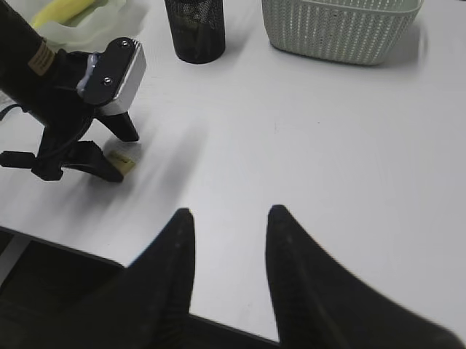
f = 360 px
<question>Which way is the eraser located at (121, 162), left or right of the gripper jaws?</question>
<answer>left</answer>
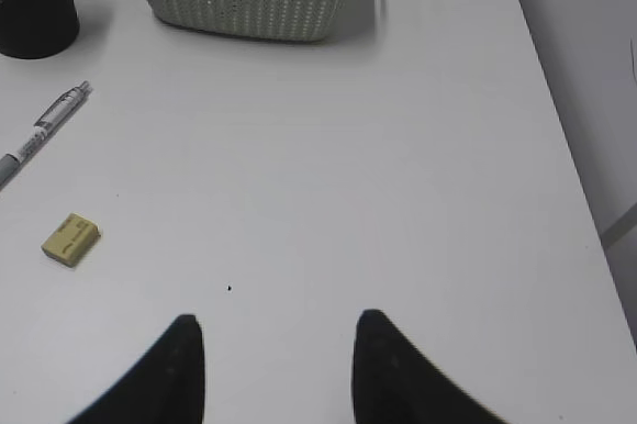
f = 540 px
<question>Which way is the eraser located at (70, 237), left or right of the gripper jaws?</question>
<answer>left</answer>
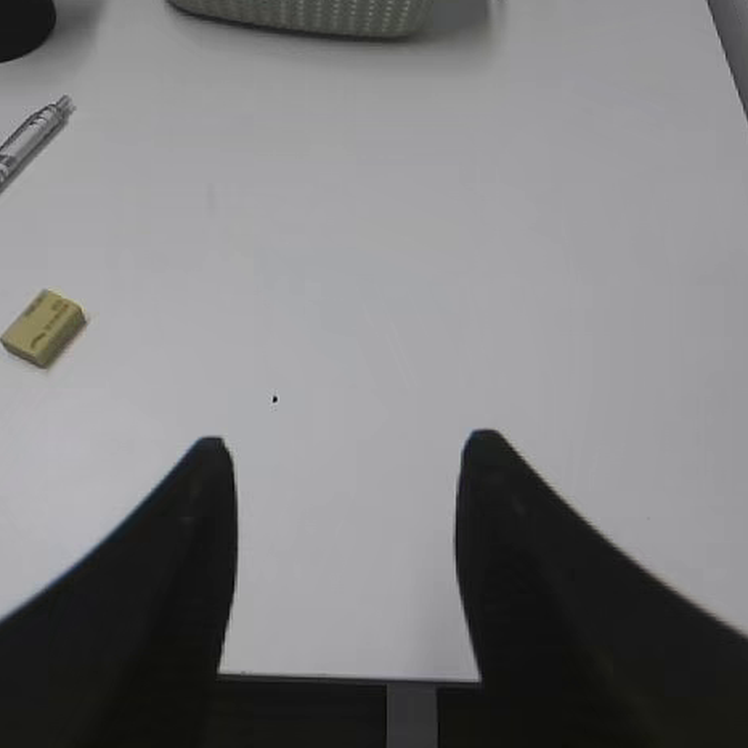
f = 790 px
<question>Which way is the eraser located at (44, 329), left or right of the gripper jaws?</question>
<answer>left</answer>
